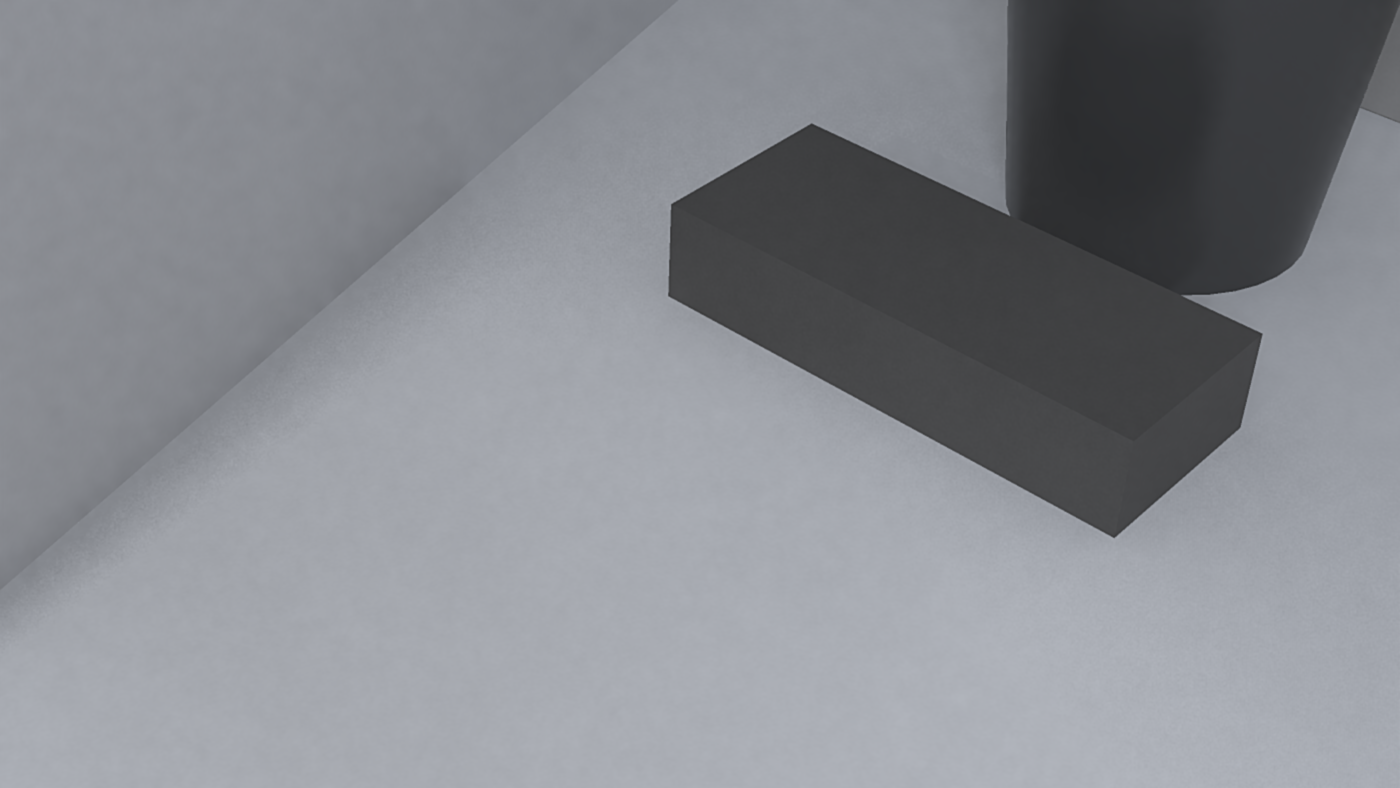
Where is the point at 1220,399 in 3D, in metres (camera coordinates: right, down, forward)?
(0.083, 0.001, 0.345)

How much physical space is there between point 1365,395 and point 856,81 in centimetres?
13.0

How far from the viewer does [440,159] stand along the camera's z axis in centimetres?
39.8

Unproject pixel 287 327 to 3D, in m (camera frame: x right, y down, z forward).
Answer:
(-0.070, -0.011, 0.368)

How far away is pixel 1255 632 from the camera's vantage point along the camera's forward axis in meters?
0.320

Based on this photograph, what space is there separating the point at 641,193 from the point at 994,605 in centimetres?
12.4

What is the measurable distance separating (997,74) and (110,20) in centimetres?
20.8

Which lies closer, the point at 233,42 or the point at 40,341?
the point at 40,341

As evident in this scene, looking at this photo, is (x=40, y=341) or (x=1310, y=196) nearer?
(x=40, y=341)

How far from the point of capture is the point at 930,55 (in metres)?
0.457

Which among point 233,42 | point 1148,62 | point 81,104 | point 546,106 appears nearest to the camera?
point 81,104

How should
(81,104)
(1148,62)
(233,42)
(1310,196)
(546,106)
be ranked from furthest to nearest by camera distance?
(546,106) > (1310,196) > (1148,62) > (233,42) > (81,104)

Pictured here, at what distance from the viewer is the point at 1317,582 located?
1.081 feet

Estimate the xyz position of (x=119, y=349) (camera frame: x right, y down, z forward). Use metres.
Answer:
(-0.087, -0.007, 0.327)

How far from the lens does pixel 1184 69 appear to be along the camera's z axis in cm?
35.7

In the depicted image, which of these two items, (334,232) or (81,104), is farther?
(334,232)

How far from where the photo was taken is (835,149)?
15.27 inches

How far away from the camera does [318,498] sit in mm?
337

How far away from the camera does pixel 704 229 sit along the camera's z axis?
1.210 ft

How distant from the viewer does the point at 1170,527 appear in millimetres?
338

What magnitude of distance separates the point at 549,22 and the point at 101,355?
0.132 m

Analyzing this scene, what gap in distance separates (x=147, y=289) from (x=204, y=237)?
0.047 feet

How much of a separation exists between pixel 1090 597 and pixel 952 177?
0.118 meters
